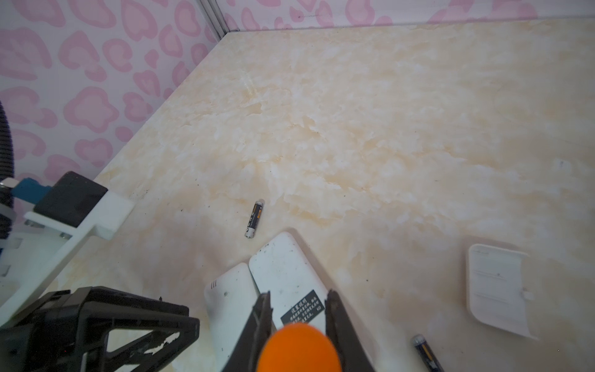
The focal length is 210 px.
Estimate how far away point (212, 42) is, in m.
0.61
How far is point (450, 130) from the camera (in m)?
0.24
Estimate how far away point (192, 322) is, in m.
0.17
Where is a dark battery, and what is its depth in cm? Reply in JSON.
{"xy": [255, 217], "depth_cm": 25.1}
